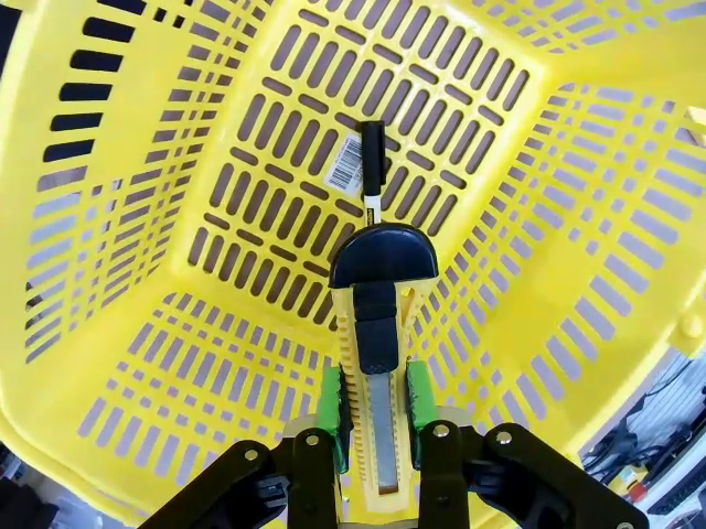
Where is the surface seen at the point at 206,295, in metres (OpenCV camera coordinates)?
(-0.113, 0.023, 0.301)

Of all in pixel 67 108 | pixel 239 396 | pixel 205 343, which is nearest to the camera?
pixel 67 108

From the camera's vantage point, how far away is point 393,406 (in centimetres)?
13.7

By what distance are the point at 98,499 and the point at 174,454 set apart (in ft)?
0.176

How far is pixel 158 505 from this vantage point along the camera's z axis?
0.162 m

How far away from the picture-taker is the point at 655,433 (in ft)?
2.042

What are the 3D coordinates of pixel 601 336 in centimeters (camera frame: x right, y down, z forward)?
(10.7, 3.0, 14.5)

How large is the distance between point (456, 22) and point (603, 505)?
0.891ft

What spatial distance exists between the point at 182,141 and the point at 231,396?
163 mm

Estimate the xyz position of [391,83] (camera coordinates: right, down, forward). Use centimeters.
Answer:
(2.7, -12.2, 24.5)

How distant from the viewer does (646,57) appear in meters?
0.144

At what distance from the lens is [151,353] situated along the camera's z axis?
0.236 meters

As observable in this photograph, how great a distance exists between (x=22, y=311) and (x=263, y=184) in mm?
181

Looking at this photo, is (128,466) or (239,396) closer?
(128,466)

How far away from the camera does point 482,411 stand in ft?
0.639

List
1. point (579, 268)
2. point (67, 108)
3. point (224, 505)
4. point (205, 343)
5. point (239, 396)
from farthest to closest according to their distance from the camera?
point (205, 343) → point (239, 396) → point (579, 268) → point (67, 108) → point (224, 505)

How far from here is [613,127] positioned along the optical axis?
0.173m

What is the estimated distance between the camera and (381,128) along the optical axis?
24.9cm

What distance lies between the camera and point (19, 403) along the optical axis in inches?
5.63

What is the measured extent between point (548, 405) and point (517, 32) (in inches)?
8.83

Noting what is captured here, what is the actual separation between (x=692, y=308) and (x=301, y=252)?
0.249m

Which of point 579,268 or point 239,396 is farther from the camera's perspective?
point 239,396

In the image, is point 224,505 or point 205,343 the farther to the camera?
point 205,343
